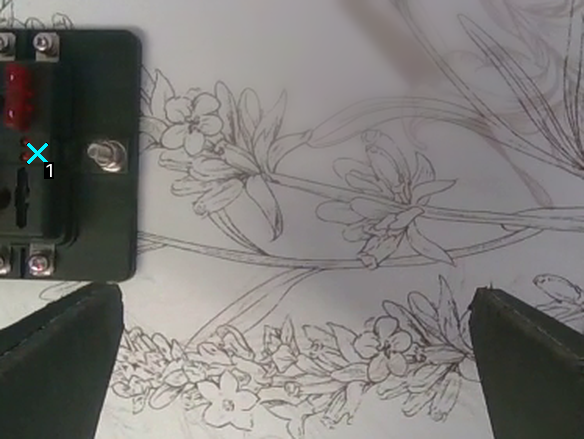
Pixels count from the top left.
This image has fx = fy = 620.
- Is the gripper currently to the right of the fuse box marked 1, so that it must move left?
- Yes.
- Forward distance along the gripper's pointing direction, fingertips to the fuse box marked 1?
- 0.059 m.
